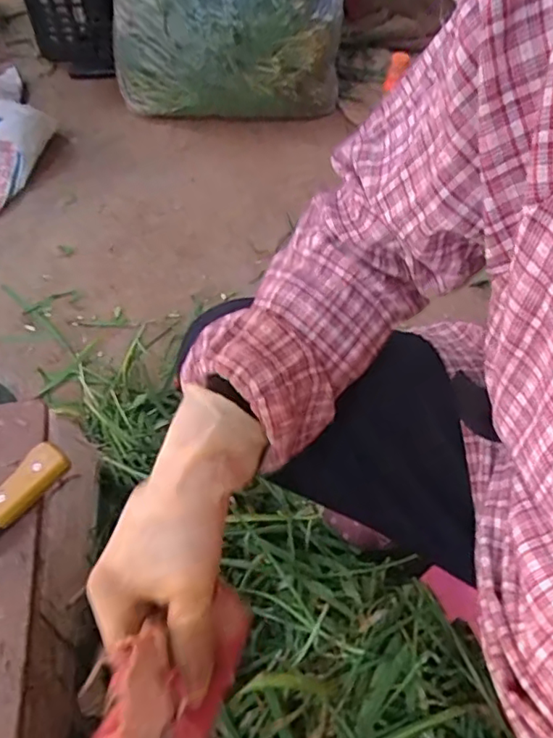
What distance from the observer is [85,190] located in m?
1.231

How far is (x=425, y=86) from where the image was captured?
31.8 cm

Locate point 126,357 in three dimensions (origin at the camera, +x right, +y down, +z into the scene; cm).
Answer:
(-25.7, -2.1, 99.1)

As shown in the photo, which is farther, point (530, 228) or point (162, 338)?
point (162, 338)

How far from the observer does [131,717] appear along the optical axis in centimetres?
28.3

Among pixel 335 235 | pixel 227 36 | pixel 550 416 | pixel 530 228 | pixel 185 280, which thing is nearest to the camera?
pixel 530 228

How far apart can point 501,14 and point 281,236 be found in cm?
92.3

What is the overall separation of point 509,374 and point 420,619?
390 millimetres

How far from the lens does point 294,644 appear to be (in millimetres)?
596

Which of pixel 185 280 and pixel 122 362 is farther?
pixel 185 280

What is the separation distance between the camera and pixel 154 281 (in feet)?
3.580

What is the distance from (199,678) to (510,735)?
36.3 centimetres

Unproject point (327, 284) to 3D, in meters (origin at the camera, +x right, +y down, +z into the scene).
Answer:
(0.033, -0.055, 0.364)

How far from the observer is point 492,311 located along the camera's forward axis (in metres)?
0.324

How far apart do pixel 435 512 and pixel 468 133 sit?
37.0cm

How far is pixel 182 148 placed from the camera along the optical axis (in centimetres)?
131.7

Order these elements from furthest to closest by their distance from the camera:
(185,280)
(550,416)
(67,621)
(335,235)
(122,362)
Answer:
1. (185,280)
2. (122,362)
3. (67,621)
4. (335,235)
5. (550,416)

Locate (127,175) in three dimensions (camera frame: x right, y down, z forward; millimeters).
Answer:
(-320, -419, 1231)

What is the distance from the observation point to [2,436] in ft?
1.554

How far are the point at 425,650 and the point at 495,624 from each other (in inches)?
9.94

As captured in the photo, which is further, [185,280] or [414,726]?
[185,280]

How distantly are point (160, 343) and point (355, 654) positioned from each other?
2.007 feet

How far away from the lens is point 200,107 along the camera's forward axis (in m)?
1.348
